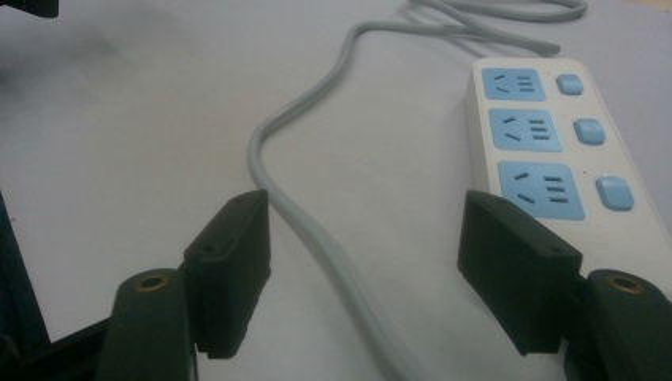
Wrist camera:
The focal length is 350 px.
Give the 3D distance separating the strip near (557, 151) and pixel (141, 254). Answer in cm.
23.4 centimeters
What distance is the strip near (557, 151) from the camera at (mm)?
178 millimeters
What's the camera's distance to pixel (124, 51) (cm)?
34.1 centimeters
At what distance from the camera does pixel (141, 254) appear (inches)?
7.7 inches
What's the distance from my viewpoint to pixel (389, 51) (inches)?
11.9 inches
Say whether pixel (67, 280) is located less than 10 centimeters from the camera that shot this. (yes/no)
no
